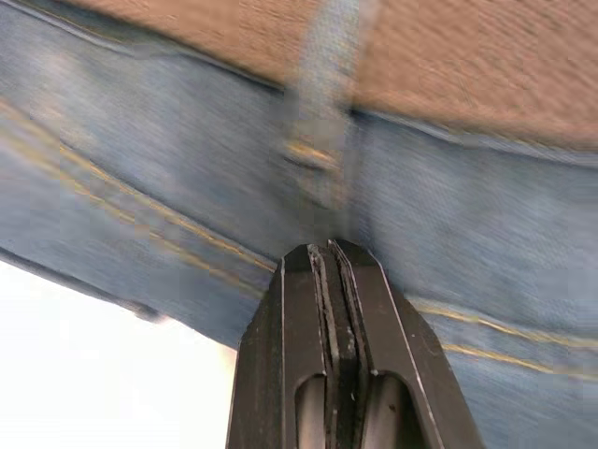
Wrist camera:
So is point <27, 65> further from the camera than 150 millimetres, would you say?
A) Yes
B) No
B

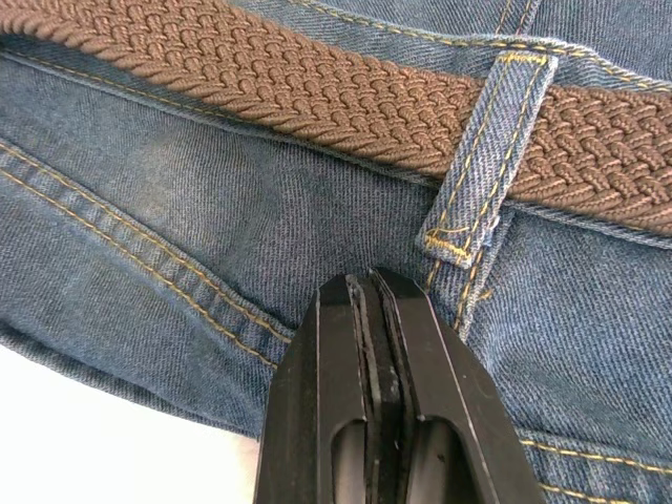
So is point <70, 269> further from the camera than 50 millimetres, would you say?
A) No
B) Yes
B

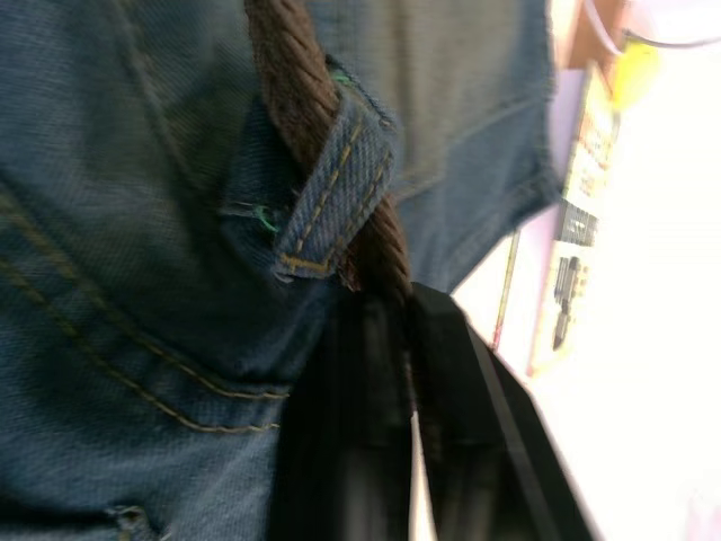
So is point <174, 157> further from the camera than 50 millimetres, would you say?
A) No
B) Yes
B

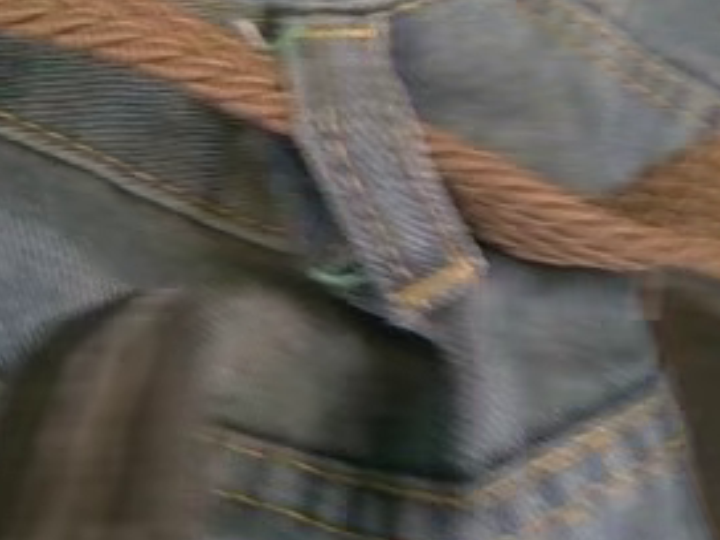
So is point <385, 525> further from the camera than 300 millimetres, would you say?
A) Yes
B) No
B

